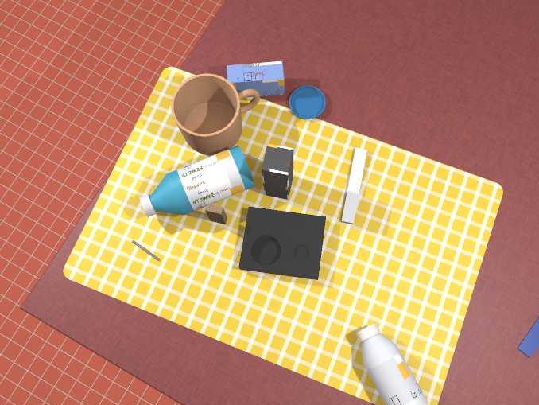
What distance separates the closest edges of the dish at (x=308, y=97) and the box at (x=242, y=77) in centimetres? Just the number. 1.1
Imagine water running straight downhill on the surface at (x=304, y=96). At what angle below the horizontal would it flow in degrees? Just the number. 0
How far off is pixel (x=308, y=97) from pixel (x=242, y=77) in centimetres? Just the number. 10.9
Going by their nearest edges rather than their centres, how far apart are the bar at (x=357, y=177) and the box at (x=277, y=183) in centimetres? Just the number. 8.2
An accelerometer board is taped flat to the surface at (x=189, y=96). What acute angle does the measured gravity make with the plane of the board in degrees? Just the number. 2
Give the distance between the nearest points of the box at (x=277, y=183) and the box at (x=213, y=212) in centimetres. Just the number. 6.4
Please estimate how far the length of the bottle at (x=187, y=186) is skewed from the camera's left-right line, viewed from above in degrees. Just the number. 23
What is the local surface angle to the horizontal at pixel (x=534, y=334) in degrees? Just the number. 1
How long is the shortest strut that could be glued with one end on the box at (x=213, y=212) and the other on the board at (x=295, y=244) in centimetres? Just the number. 3.0
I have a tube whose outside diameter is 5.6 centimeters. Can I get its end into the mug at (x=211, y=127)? Yes.
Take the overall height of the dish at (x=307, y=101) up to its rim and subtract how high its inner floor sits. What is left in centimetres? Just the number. 0.7
